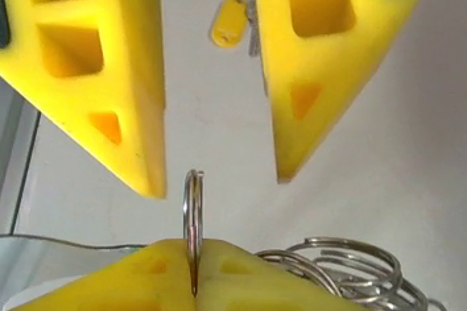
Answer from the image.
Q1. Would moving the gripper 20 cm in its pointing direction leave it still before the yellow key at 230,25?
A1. Yes

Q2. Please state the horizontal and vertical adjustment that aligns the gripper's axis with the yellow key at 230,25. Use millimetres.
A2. Right by 27 mm and down by 64 mm

